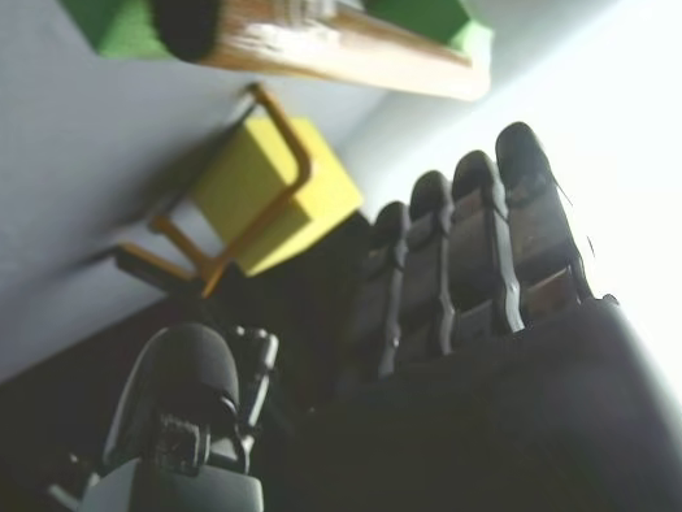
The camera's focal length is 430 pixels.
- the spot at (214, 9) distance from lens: 126 millimetres
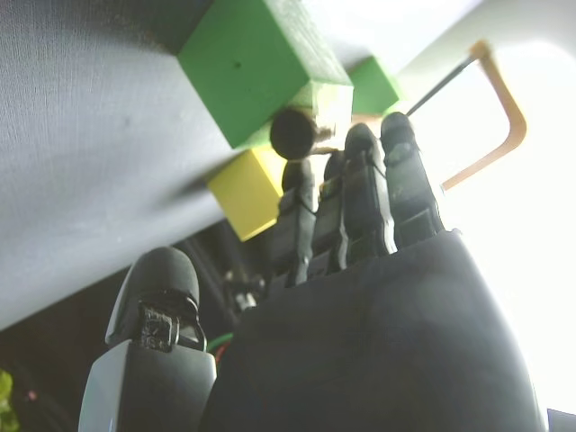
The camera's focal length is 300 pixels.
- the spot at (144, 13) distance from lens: 136 millimetres
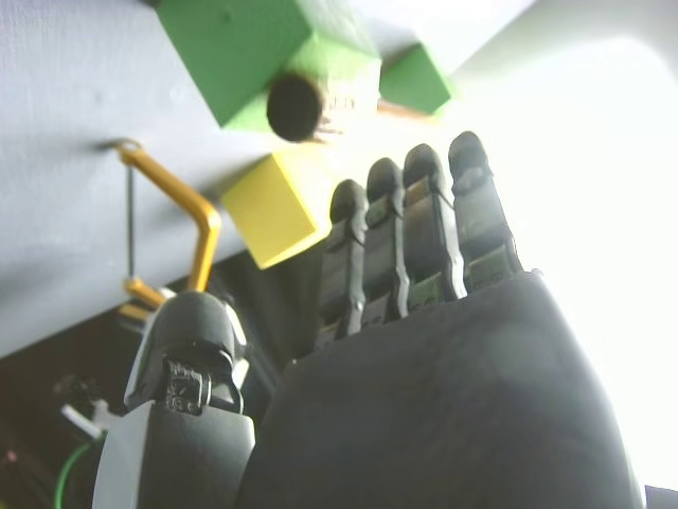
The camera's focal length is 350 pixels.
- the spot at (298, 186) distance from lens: 450 millimetres
